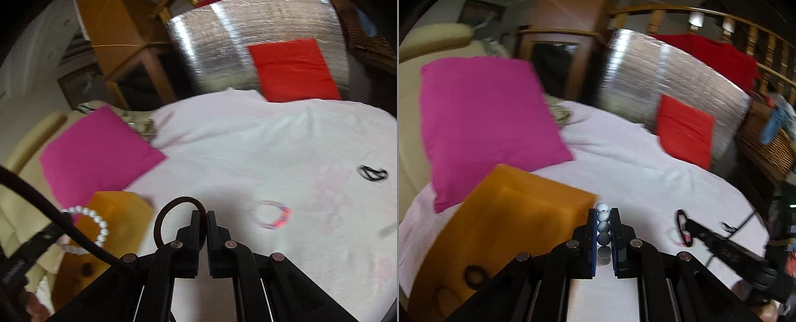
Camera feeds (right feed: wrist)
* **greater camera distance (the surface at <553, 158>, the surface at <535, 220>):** surface at <553, 158>
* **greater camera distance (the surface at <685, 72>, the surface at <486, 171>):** surface at <685, 72>
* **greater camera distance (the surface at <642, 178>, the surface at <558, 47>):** surface at <558, 47>
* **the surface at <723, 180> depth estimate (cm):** 67.1
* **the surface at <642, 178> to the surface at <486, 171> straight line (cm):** 41.1
